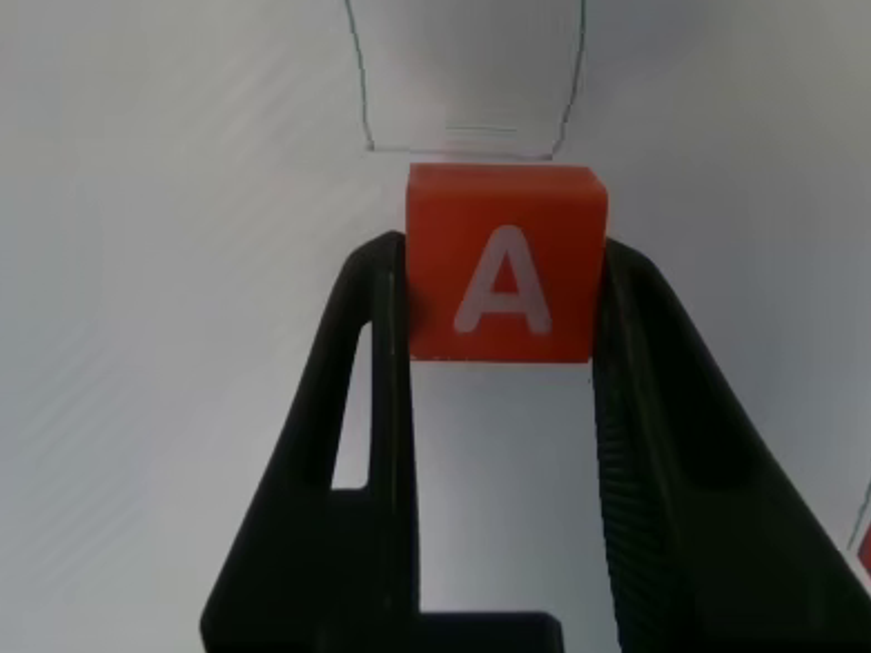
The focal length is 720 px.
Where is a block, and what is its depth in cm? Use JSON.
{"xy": [502, 217], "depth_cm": 10.7}
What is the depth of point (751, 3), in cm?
14.1
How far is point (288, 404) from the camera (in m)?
0.18
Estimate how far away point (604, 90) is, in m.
0.15
